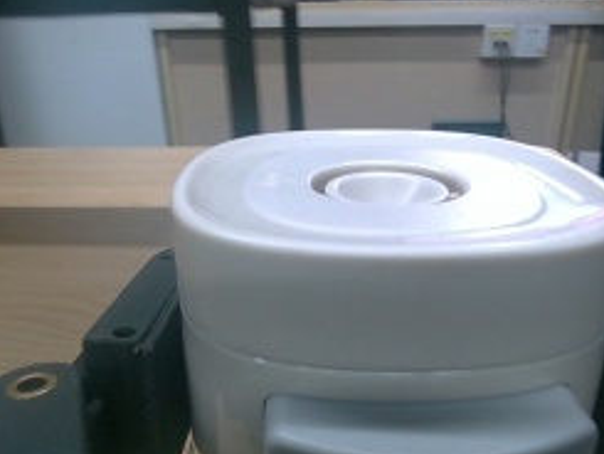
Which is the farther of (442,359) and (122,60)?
(122,60)

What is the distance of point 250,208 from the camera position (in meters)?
0.068

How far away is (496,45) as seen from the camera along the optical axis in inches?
58.04

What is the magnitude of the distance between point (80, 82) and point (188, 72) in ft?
1.077

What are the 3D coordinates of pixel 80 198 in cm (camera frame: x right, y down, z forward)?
(-18.8, -2.4, 46.2)

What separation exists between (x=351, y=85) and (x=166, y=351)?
1563mm

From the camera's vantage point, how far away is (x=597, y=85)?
1509 millimetres

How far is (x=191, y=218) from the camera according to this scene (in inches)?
2.59

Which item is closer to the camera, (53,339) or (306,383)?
(306,383)

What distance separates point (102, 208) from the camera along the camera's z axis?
438 mm

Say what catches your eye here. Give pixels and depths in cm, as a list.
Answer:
- canister (398, 317): 5.9 cm

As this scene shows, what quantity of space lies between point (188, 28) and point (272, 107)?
12.76 inches

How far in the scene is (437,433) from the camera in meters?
0.058

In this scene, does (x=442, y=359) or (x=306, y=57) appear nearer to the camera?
(x=442, y=359)

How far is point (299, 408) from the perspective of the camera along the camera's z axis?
2.42 inches

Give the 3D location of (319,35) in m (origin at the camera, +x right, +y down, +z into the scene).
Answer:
(0.051, -0.540, 1.530)

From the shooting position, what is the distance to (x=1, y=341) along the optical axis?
0.855 ft

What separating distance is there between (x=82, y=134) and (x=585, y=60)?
1500 millimetres
